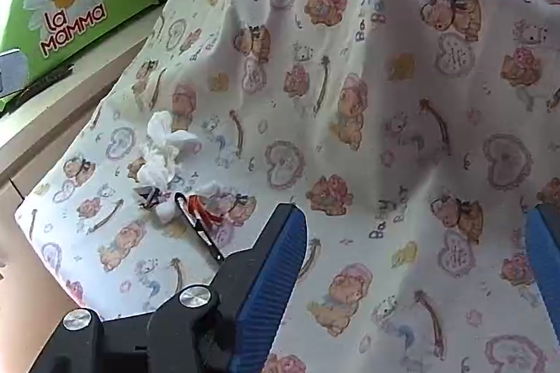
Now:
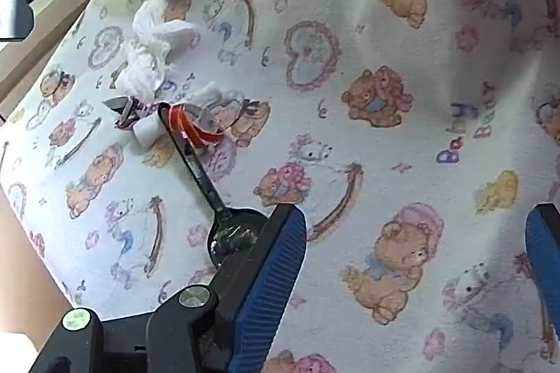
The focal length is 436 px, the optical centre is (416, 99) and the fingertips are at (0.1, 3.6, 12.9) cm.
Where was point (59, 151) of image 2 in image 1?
[88, 221]
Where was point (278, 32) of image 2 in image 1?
[261, 147]
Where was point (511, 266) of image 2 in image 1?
[412, 298]
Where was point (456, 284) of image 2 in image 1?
[378, 308]
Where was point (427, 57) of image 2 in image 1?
[362, 170]
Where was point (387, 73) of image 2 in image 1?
[336, 179]
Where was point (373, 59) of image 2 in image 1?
[327, 170]
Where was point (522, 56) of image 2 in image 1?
[425, 169]
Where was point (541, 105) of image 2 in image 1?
[435, 200]
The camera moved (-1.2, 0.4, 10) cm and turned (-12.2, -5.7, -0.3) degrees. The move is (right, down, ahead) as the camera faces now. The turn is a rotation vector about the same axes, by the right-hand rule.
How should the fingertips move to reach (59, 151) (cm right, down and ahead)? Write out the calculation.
In image 1: (88, 221)
Lens distortion: significant, but it mostly cancels in the depth
Without the rotation = (88, 221) rotated by (12.2, 5.7, 0.3) degrees = (160, 119)
Disparity in x = 160 - 59 = 101 px
Pixels from centre = 160 - 416 = -256 px
Depth = (focal length · move right - pixels from centre · move ahead) / disparity = (436 · (-1.2) - (-256) · 10) / 101 = (-523.2 - (-2560)) / 101 = 2036.8 / 101 = 20.2 cm
Right of the camera ≈ -22.2 cm
Down from the camera ≈ 3.3 cm
Offset = (right, down, depth) - fingertips = (-22.2, 3.3, 20.2) - (0.1, 3.6, 12.9) = (-22.3, -0.3, 7.3) cm
If I closed now, would that point be between the fingertips? no
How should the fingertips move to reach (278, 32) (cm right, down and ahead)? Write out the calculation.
In image 1: (261, 147)
Lens distortion: too large to triangulate
Estimated depth ≈ 22.2 cm
Right of the camera ≈ -7.3 cm
Down from the camera ≈ -3.5 cm
Offset = (right, down, depth) - fingertips = (-7.3, -3.5, 22.2) - (0.1, 3.6, 12.9) = (-7.4, -7.1, 9.3) cm
If I closed now, would that point be between the fingertips? no
